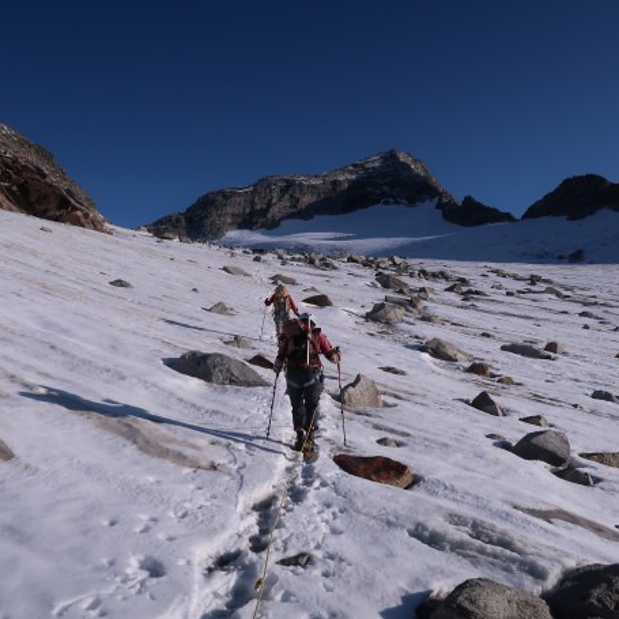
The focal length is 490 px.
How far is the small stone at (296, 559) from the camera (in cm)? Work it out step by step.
Edge pixels: (277, 560), (310, 562)
True size ≈ 24.7 cm
Size in pixels = √((310 − 277)² + (562 − 560)²) = 33 px
Distance = focal length × true size ÷ size in pixels = 490 × 24.7 ÷ 33 = 366.8 cm
